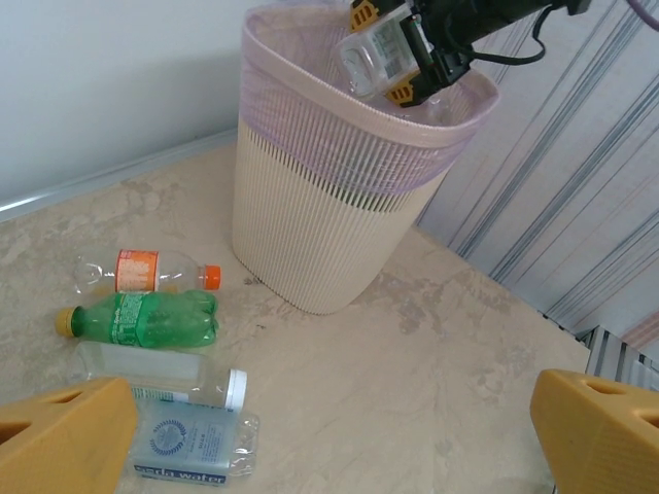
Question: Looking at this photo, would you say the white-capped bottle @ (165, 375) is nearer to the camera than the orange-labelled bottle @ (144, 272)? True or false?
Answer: True.

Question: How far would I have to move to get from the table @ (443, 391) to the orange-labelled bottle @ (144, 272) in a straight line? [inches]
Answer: Roughly 15.3 in.

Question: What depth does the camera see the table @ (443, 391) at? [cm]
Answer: Roughly 50.7 cm.

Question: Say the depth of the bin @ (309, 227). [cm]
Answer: Roughly 43.5 cm.

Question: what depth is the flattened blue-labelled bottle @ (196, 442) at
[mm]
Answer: Roughly 341 mm.

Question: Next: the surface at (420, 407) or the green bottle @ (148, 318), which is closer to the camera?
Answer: The green bottle @ (148, 318).

